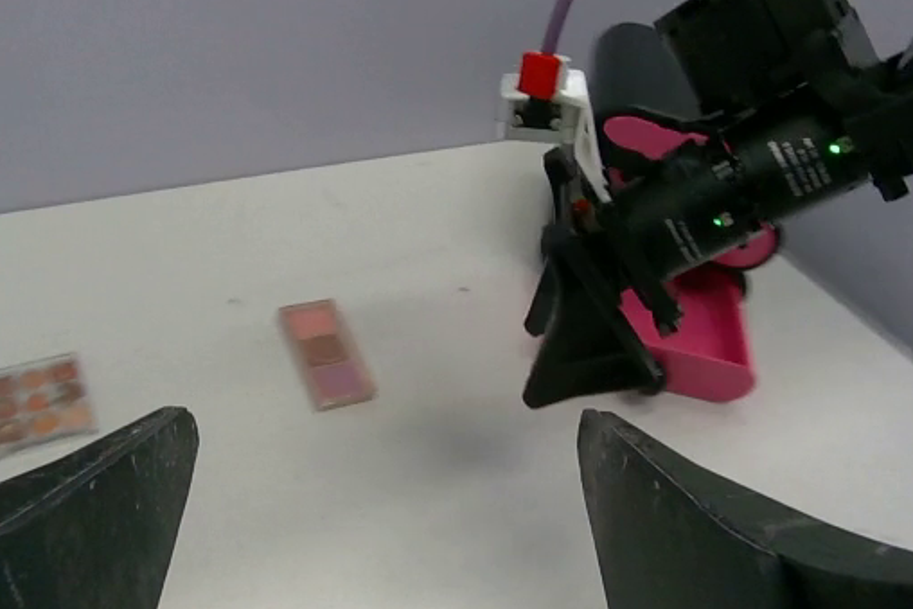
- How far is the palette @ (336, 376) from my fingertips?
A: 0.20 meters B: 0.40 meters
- B
